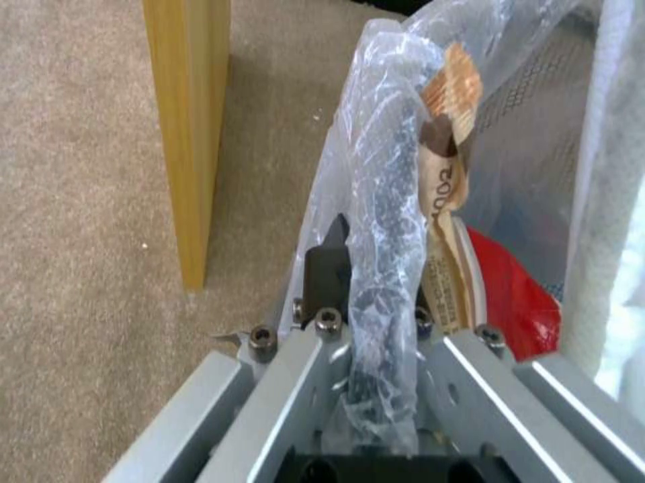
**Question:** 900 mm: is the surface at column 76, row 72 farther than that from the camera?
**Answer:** No.

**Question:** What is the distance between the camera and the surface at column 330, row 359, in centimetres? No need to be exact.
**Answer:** 10

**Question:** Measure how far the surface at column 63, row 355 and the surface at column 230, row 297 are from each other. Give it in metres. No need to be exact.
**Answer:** 0.18

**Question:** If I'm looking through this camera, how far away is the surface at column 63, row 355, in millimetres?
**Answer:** 345

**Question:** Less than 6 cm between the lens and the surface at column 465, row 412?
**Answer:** No.

